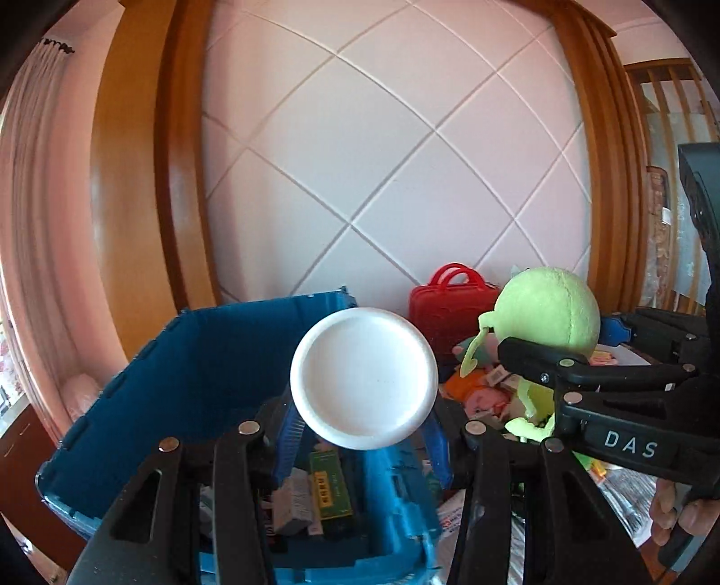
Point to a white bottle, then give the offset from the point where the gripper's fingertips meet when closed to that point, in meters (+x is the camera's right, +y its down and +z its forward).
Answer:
(363, 377), offset (0.002, -0.011, -0.045)

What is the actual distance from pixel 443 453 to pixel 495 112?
3.300ft

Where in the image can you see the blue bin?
[216, 360]

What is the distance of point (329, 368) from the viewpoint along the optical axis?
3.38 inches

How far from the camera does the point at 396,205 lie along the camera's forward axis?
77.7cm

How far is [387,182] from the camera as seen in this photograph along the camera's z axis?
0.751 metres

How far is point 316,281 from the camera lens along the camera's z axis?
2.750 ft

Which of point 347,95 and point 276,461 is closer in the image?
point 276,461

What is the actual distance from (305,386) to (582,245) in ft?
4.230

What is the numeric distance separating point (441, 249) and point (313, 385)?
0.823m

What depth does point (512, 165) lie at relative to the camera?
0.748 metres

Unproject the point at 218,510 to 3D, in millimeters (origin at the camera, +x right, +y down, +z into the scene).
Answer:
(-32, 48, 44)

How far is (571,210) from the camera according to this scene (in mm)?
818

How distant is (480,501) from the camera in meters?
0.049

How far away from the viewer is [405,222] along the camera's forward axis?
2.616 feet

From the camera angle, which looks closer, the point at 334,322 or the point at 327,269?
the point at 334,322

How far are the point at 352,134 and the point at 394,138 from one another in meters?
0.124

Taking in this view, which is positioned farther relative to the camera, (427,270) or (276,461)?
(427,270)

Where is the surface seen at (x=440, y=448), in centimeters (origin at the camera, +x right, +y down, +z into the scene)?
(2.6, 4.6, 7.5)
